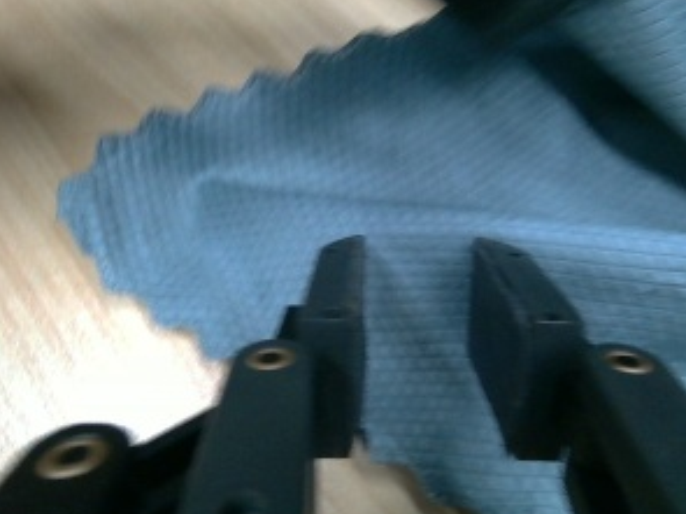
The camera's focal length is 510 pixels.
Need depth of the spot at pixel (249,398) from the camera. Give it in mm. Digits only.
60
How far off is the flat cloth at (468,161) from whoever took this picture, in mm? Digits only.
111
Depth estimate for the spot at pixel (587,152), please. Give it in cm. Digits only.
11.3
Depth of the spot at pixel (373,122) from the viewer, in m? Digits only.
0.114
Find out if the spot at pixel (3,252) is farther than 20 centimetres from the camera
no
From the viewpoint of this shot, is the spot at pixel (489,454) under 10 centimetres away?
yes
